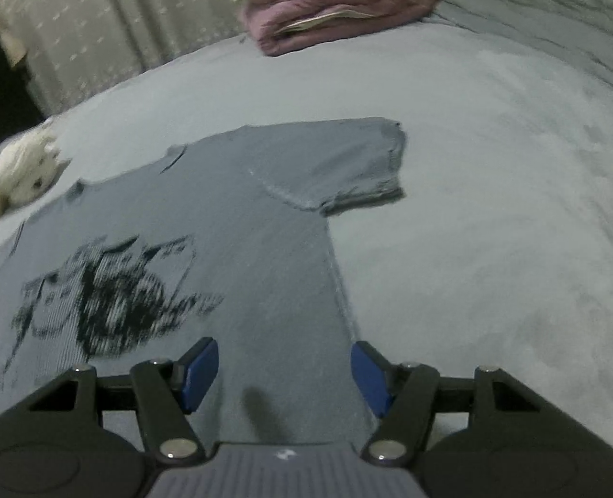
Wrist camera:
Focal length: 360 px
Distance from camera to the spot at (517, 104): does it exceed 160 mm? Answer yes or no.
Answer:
Yes
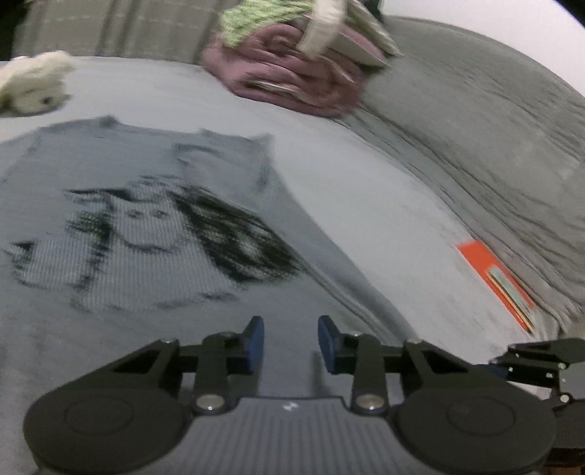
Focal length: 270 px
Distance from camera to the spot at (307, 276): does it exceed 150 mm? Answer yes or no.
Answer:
Yes
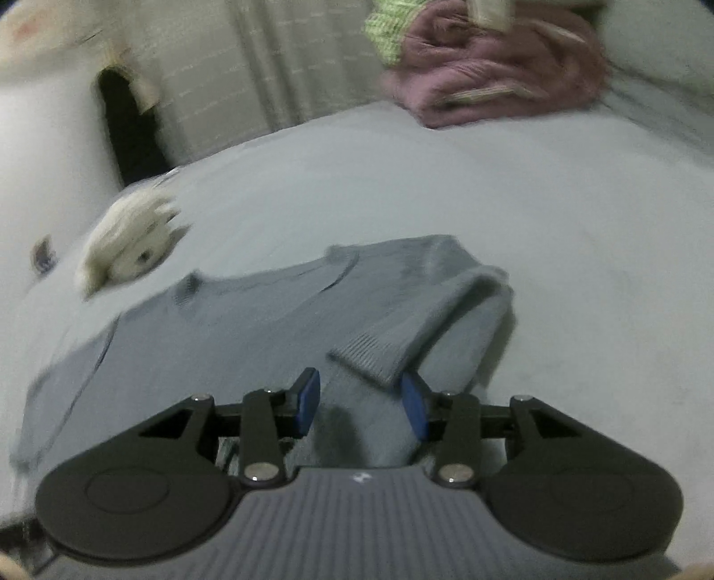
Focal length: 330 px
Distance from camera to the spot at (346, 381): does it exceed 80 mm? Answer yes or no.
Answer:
Yes
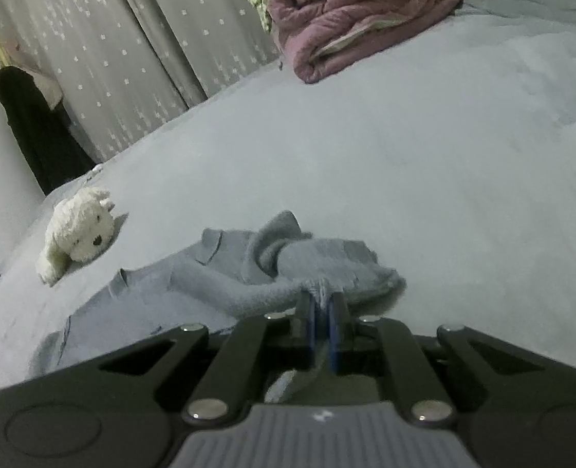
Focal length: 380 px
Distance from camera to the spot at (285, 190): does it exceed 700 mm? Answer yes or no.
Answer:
No
